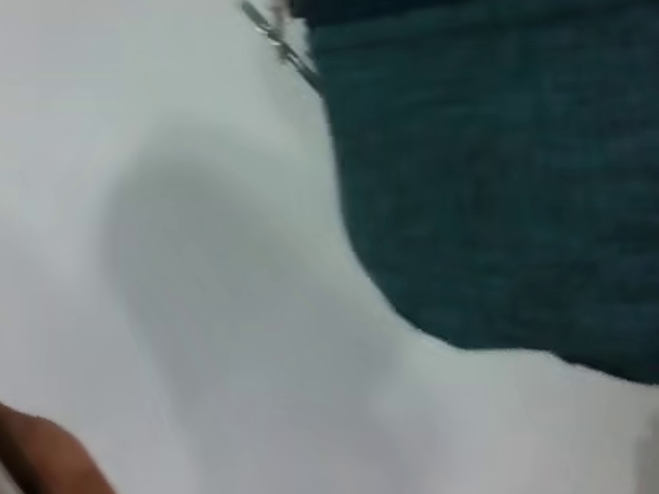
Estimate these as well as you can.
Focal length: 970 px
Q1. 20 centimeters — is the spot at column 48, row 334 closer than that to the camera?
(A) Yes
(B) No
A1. B

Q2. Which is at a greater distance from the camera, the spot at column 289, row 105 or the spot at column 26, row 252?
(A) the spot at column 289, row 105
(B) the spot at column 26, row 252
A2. B

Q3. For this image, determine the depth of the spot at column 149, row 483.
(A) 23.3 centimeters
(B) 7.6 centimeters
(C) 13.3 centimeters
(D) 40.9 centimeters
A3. D

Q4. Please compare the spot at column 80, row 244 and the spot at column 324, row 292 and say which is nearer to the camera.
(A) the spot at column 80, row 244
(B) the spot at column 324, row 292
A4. B

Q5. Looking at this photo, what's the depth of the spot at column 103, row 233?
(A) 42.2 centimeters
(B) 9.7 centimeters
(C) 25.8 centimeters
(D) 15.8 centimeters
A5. A

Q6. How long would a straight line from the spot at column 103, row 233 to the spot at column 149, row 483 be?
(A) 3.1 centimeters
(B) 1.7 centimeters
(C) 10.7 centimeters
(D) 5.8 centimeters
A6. C

